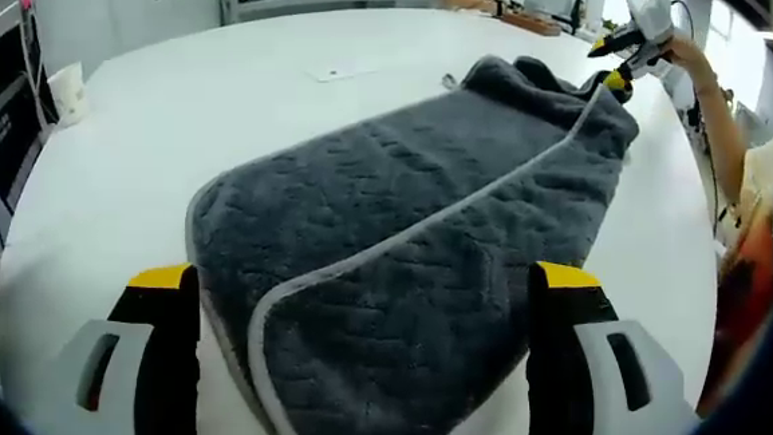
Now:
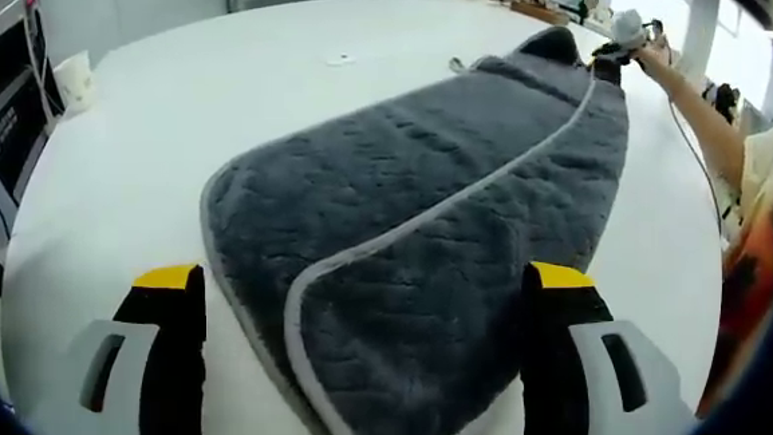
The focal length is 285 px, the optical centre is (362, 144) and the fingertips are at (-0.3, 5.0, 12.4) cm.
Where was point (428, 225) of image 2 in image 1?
[398, 248]
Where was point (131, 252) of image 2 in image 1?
[118, 262]
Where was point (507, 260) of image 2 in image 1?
[478, 286]
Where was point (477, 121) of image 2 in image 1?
[465, 139]
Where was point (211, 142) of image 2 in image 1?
[198, 157]
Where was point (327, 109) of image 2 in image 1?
[315, 125]
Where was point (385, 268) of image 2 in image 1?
[350, 291]
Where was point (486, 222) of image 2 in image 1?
[460, 247]
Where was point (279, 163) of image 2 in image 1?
[262, 181]
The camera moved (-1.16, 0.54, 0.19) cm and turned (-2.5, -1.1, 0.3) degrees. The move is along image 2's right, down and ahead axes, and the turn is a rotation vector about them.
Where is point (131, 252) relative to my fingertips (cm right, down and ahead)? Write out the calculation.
Match in image 1: (118, 262)
Lens distortion: too large to triangulate
Depth by eye: about 13.0 cm
Right of the camera: about -15.0 cm
Down from the camera: about 7.0 cm
Offset = (right, down, depth) - fingertips = (-15.0, 7.0, 13.0) - (-0.3, 5.0, 12.4) = (-14.7, 2.0, 0.6) cm
Would the fingertips close on that exact spot? no
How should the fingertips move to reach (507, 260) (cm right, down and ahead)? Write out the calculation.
Match in image 1: (478, 286)
Lens distortion: too large to triangulate
Depth by eye: about 13.4 cm
Right of the camera: about 8.0 cm
Down from the camera: about 6.4 cm
Offset = (right, down, depth) - fingertips = (8.0, 6.4, 13.4) - (-0.3, 5.0, 12.4) = (8.3, 1.4, 1.0) cm
Would the fingertips close on that exact spot? no
